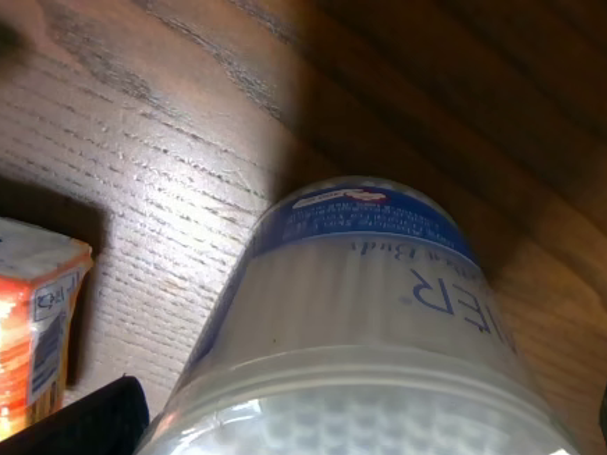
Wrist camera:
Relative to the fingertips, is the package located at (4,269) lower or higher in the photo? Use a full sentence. The package located at (4,269) is higher in the photo.
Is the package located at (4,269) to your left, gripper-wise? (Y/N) Y
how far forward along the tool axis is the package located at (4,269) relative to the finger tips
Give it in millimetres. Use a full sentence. The gripper's remaining advance to be level with the package located at (4,269) is 30 millimetres.
